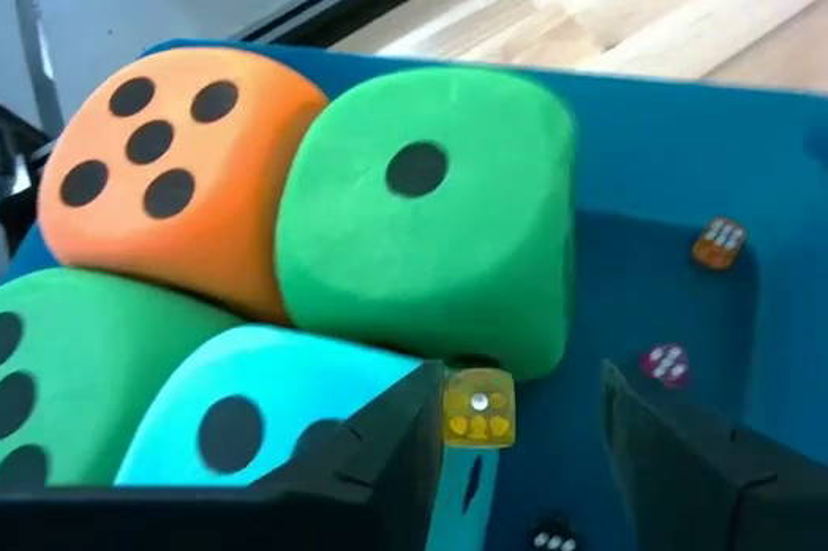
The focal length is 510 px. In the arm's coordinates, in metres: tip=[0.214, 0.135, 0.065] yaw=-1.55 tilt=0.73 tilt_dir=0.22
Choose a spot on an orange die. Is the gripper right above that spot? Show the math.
Orange die: at (718, 242)
Where the gripper would land: (547, 422)
Error right in the image ≈ 0.065 m
Error up in the image ≈ 0.061 m
Image right, in the arm's axes = (cos(yaw), sin(yaw)) = (cos(-1.55), sin(-1.55)) = (0.021, -1.000)
Image up, in the arm's axes = (-sin(yaw), cos(yaw)) = (1.000, 0.021)
Move = error right × image right + error up × image up = 0.065 × (0.021, -1.000) + 0.061 × (1.000, 0.021) = (0.062, -0.064) m
Target = tip + move = (0.214, 0.135) + (0.062, -0.064) = (0.276, 0.071) m
Distance to move = √(0.062² + (-0.064)²) = 0.089 m
Lined up (within 0.02 m)? 0.089 ≥ 0.02, so no
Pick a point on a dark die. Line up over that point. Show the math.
Dark die: at (555, 542)
Where the gripper would land: (547, 422)
Error right in the image ≈ 0.001 m
Error up in the image ≈ -0.040 m
Image right, in the arm's axes = (cos(yaw), sin(yaw)) = (cos(-1.55), sin(-1.55)) = (0.021, -1.000)
Image up, in the arm's axes = (-sin(yaw), cos(yaw)) = (1.000, 0.021)
Move = error right × image right + error up × image up = 0.001 × (0.021, -1.000) + (-0.040) × (1.000, 0.021) = (-0.040, -0.002) m
Target = tip + move = (0.214, 0.135) + (-0.040, -0.002) = (0.174, 0.133) m
Distance to move = √((-0.040)² + (-0.002)²) = 0.040 m
Lined up already (within 0.02 m)? 0.040 ≥ 0.02, so no
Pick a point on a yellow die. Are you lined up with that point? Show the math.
Yellow die: at (477, 406)
Where the gripper would land: (547, 422)
Error right in the image ≈ -0.009 m
Error up in the image ≈ -0.007 m, after correcting for the viewing angle (in raw pixels, the point is above the landing spot)
Image right, in the arm's axes = (cos(yaw), sin(yaw)) = (cos(-1.55), sin(-1.55)) = (0.021, -1.000)
Image up, in the arm's axes = (-sin(yaw), cos(yaw)) = (1.000, 0.021)
Move = error right × image right + error up × image up = -0.009 × (0.021, -1.000) + (-0.007) × (1.000, 0.021) = (-0.007, 0.009) m
Target = tip + move = (0.214, 0.135) + (-0.007, 0.009) = (0.207, 0.144) m
Distance to move = √((-0.007)² + 0.009²) = 0.011 m
Lined up (within 0.02 m)? 0.011 < 0.02, so yes
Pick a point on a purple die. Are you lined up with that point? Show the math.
Purple die: at (664, 367)
Where the gripper would land: (547, 422)
Error right in the image ≈ 0.041 m
Error up in the image ≈ 0.015 m
Image right, in the arm's axes = (cos(yaw), sin(yaw)) = (cos(-1.55), sin(-1.55)) = (0.021, -1.000)
Image up, in the arm's axes = (-sin(yaw), cos(yaw)) = (1.000, 0.021)
Move = error right × image right + error up × image up = 0.041 × (0.021, -1.000) + 0.015 × (1.000, 0.021) = (0.016, -0.041) m
Target = tip + move = (0.214, 0.135) + (0.016, -0.041) = (0.230, 0.094) m
Distance to move = √(0.016² + (-0.041)²) = 0.044 m
Lined up (within 0.02 m)? 0.044 ≥ 0.02, so no
